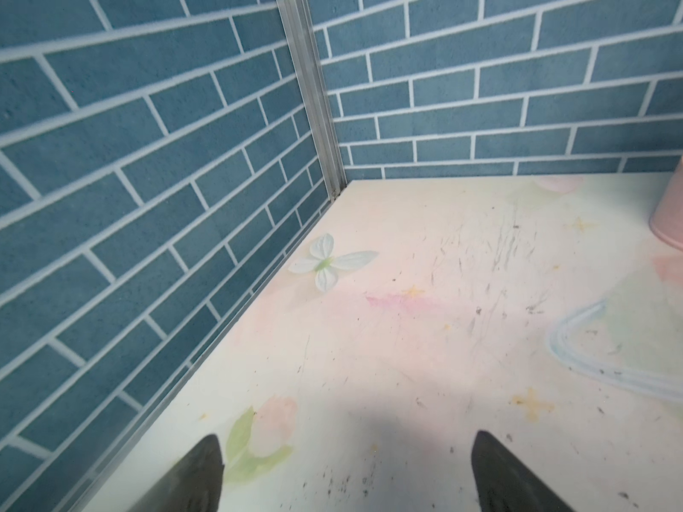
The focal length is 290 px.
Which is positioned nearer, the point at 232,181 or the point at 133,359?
the point at 133,359

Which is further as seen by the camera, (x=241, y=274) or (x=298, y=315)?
(x=241, y=274)

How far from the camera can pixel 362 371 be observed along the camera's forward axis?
0.25 m

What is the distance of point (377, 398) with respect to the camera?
22.4cm

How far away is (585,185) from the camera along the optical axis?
1.225 feet

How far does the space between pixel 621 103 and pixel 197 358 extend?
0.61 m

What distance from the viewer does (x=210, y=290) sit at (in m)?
0.37

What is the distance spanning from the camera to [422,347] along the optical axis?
25.0 cm

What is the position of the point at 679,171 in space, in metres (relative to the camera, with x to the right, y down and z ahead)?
(0.300, -0.069, 0.259)

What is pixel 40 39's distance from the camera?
0.767 feet

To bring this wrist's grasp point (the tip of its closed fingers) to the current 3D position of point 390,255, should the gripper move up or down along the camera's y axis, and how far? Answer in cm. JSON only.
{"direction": "up", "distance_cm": 5.6}

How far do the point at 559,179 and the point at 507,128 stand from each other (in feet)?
0.33

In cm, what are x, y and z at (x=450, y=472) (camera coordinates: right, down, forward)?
(7.0, 13.1, 17.4)

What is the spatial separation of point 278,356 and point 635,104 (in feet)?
1.65

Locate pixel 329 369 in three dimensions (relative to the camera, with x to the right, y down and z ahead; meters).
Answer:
(-0.011, 0.098, 0.256)

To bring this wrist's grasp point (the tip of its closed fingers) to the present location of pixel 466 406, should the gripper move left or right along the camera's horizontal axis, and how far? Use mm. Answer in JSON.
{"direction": "right", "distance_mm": 92}

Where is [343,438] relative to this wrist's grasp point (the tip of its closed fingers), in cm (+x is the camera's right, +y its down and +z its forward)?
(0.1, 7.0, 11.7)

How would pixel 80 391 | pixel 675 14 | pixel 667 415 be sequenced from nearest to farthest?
pixel 667 415 < pixel 80 391 < pixel 675 14

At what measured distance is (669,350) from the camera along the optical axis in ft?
0.66

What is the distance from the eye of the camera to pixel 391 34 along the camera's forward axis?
0.44m

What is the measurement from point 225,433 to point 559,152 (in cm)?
53.2

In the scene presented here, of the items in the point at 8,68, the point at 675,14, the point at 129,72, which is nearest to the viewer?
the point at 8,68

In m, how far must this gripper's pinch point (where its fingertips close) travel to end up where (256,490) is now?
0.15

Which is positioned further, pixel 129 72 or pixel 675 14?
pixel 675 14

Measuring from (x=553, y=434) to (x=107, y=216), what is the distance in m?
0.40

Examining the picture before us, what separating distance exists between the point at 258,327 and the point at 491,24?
45.1 centimetres

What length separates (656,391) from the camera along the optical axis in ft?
0.60
